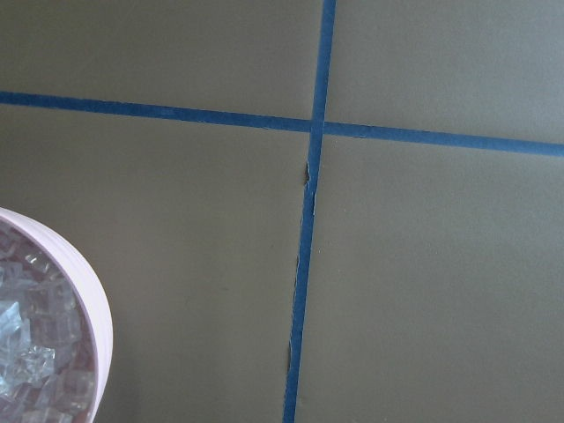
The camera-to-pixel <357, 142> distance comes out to 33cm.
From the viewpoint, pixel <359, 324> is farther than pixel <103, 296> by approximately 5cm.
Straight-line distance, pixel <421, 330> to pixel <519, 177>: 15cm.
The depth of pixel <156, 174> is 33cm.
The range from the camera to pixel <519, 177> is 34cm.
